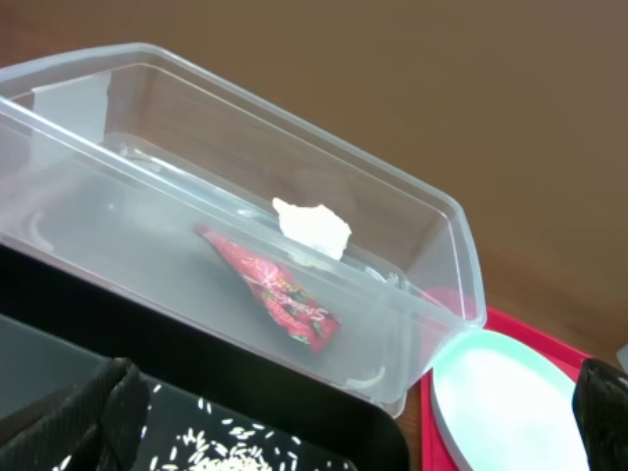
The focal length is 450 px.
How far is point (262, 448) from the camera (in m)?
0.251
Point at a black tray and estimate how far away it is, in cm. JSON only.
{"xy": [51, 323], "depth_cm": 24.5}
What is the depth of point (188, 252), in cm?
26.4
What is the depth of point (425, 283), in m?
0.395
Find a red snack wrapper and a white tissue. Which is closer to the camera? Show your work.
Red snack wrapper: pixel (300, 316), depth ≈ 28.1 cm
White tissue: pixel (312, 227), depth ≈ 37.7 cm
Comparison: 28.1 < 37.7
Answer: red snack wrapper
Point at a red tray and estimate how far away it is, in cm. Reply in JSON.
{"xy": [567, 358], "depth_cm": 47.8}
